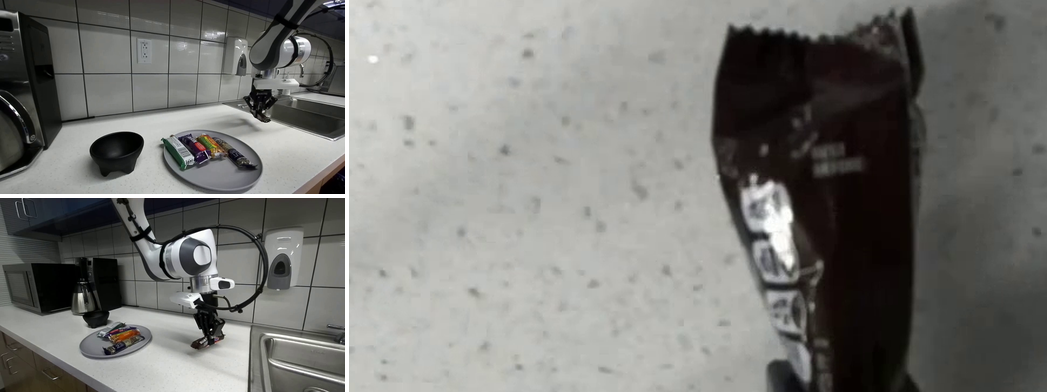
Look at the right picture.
The estimated width of the brown wrapped bar at pixel (845, 195) is 2.8 centimeters.
The z-distance from the camera to the brown wrapped bar at pixel (845, 195) is 12.6 centimeters.
Measured along its longest side, the brown wrapped bar at pixel (845, 195) is about 5.5 centimeters.
